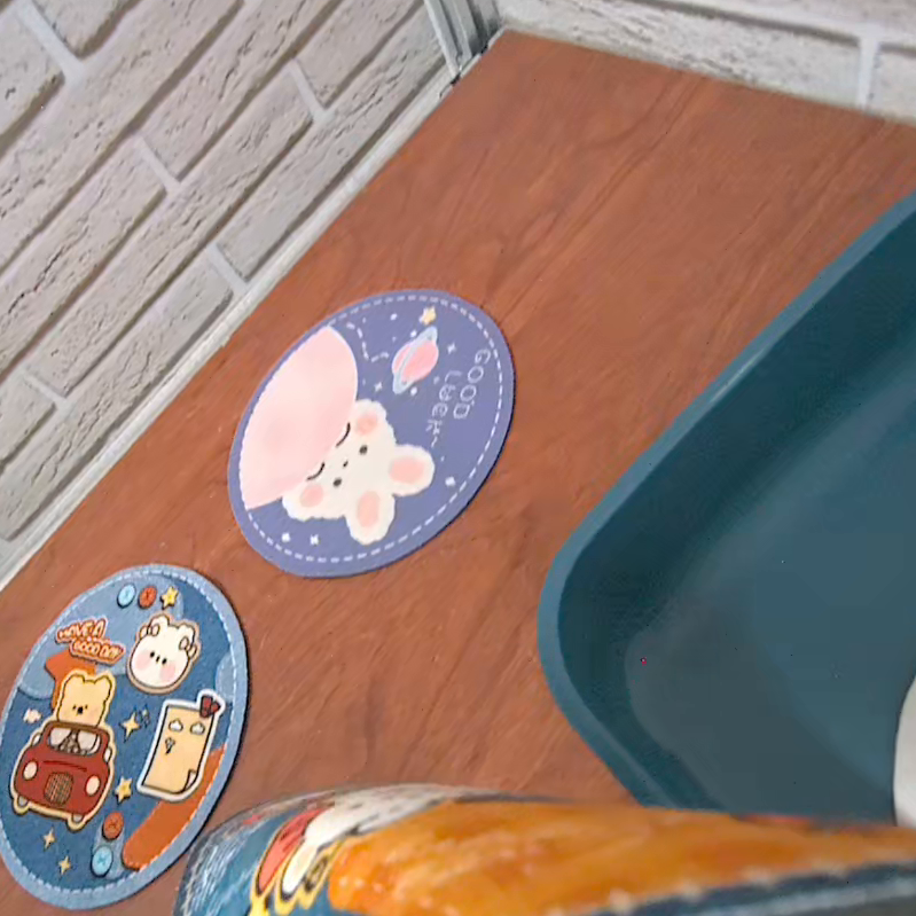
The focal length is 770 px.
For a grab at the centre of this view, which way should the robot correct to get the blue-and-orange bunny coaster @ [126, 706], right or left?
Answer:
left
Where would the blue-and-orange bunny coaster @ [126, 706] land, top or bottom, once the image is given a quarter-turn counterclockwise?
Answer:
bottom
